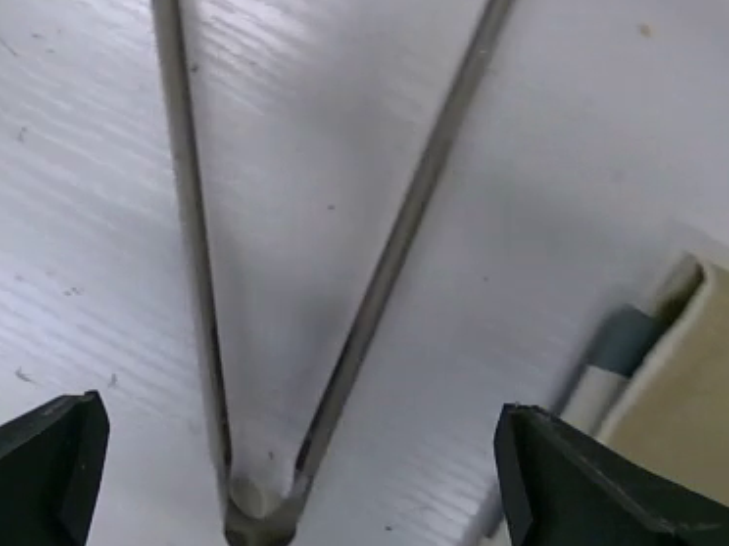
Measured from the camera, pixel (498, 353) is twenty-two centimetres away.
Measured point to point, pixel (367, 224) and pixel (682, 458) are eleven centimetres apart.
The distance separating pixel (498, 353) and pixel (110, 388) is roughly eleven centimetres.
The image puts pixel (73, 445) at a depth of fourteen centimetres.
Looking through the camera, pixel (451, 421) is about twenty-two centimetres away.
